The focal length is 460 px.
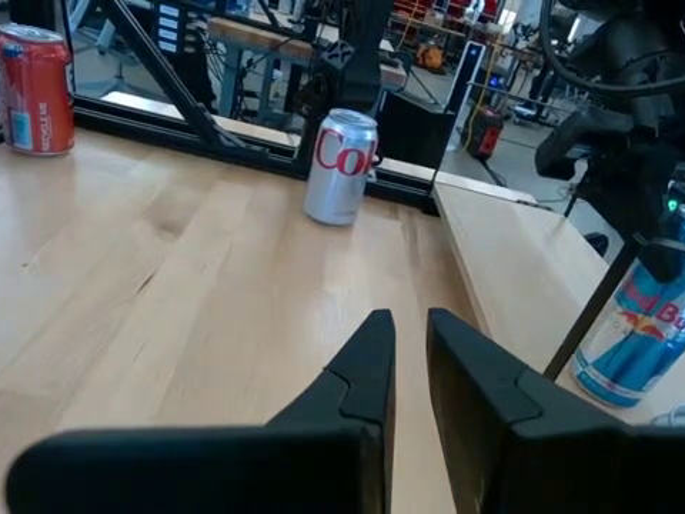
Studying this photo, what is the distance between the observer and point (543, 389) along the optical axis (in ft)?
0.223

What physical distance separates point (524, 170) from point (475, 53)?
1.000 m

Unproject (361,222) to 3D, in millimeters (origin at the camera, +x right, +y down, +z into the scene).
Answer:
(24, -43, 573)

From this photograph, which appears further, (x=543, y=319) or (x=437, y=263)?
(x=437, y=263)

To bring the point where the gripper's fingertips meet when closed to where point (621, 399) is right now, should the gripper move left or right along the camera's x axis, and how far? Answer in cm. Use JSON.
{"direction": "right", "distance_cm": 17.6}

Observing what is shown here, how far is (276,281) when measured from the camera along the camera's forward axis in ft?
1.393

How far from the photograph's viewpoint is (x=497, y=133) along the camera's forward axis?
3642 millimetres

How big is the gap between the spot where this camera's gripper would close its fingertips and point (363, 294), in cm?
33.2

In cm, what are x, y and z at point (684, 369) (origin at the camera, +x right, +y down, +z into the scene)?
(28.9, 9.5, 38.1)

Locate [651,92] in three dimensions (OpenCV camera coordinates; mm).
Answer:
(184, -98, 269)

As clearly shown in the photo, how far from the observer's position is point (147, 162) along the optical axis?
578mm

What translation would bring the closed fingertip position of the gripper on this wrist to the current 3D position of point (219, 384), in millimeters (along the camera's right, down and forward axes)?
(-96, 66, 202)

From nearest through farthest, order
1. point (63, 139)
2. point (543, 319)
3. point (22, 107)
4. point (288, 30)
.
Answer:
point (543, 319), point (22, 107), point (63, 139), point (288, 30)

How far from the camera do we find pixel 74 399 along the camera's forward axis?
0.278 metres

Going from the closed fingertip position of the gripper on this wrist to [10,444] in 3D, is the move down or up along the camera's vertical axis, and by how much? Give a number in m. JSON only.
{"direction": "down", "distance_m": 0.080}

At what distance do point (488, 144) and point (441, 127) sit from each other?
140.4 cm

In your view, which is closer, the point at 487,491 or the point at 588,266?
the point at 487,491

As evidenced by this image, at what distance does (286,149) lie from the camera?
26.82 inches

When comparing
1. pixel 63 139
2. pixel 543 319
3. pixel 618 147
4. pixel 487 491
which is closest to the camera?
pixel 487 491

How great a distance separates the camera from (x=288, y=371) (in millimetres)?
335

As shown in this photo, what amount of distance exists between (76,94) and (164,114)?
0.125m

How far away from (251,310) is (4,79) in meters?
0.358

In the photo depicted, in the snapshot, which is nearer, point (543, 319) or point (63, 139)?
point (543, 319)

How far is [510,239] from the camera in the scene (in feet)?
1.738

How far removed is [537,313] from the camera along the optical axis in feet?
1.314

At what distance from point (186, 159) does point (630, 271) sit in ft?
1.717

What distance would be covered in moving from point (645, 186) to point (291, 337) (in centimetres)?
26.2
